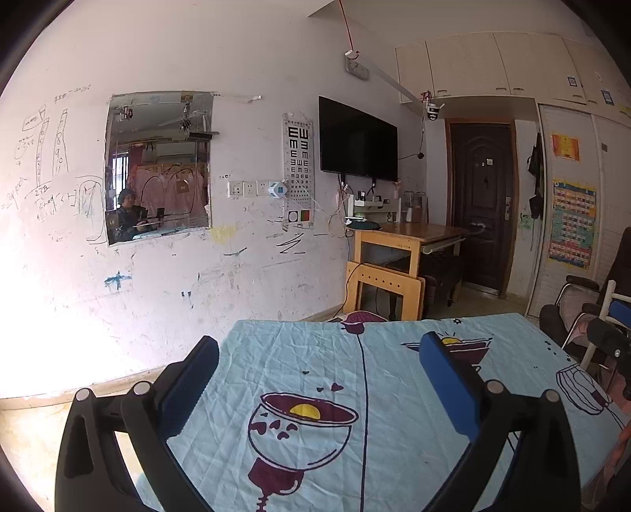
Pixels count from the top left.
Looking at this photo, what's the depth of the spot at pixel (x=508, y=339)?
0.31 m.
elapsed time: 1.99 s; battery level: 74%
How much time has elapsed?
The elapsed time is 1.99 s.
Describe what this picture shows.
A room with a bed under a light blue patterned sheet, white walls with drawings on them, a mounted television, a wooden desk and a dark door, with black gripper jaws in the foreground.
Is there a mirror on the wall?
Yes, a mirror hangs on the wall to the left.
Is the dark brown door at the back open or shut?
The dark brown door is shut.
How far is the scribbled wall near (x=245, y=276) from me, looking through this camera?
Its depth is about 1.39 m.
